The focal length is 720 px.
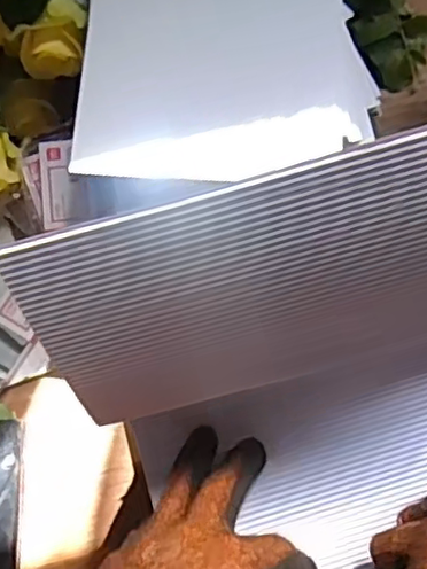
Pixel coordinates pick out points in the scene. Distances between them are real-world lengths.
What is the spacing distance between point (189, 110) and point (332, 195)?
17.0 centimetres

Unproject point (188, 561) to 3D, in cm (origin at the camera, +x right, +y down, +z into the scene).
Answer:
(-1.1, 12.4, 32.4)

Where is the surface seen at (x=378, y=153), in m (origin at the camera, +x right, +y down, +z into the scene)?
(0.068, -0.054, 0.294)

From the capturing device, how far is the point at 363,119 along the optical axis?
1.483ft

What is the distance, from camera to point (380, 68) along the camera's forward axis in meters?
0.577

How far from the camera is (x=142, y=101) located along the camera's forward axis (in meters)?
0.443

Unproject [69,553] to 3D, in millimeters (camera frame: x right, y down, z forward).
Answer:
(-102, 190, 511)

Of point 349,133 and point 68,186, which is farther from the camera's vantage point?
point 68,186

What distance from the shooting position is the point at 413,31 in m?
0.584

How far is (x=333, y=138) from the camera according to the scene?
42.6 cm

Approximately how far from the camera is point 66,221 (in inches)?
19.85

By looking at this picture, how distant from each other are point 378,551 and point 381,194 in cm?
19.2

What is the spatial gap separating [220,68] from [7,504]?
326 mm

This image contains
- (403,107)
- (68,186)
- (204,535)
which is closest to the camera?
(204,535)

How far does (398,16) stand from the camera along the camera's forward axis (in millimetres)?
583

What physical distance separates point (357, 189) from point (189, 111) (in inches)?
6.91

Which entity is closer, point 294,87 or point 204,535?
point 204,535

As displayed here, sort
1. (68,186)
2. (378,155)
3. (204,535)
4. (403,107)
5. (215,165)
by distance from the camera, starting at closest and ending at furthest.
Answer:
(378,155)
(204,535)
(215,165)
(68,186)
(403,107)

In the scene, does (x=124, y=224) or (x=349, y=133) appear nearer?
(x=124, y=224)

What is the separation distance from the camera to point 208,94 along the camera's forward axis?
45.0 cm

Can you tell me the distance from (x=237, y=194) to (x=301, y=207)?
2.9 cm

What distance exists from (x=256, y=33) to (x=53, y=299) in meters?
0.257

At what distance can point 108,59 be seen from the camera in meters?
0.445
